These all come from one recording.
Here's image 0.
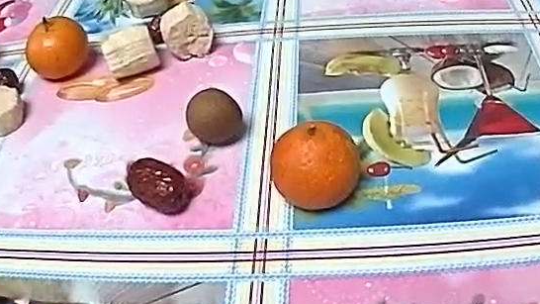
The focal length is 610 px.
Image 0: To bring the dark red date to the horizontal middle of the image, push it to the right.
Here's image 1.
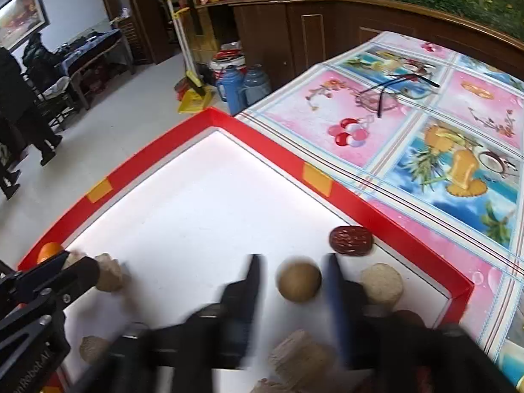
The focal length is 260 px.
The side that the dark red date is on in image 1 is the right.
